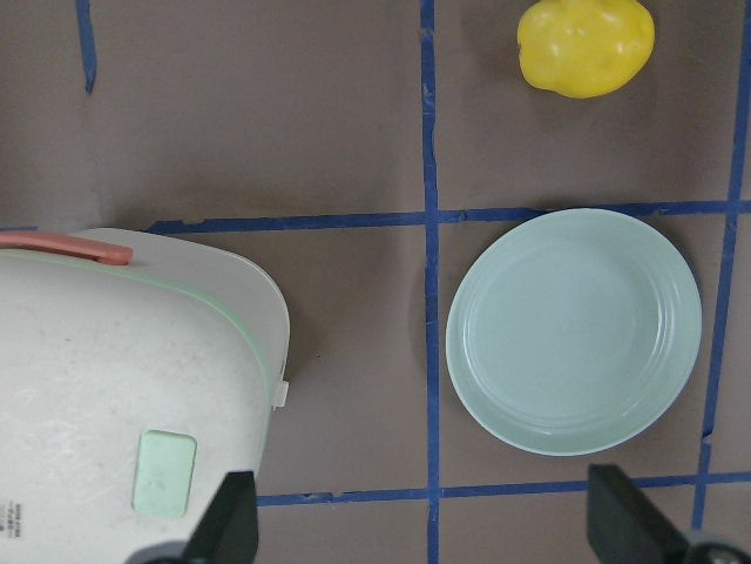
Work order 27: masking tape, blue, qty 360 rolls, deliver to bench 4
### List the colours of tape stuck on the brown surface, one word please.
Blue

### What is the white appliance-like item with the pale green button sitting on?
It is sitting on a brown surface marked with blue tape.

### The point near column 116, row 363 is the target. How far do I shift sideways and vertically to align (centimeters)?
The offset is 13.1 centimetres to the left and 1.4 centimetres up.

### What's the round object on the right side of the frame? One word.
Plate

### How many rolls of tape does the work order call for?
The work order calls for 360 rolls.

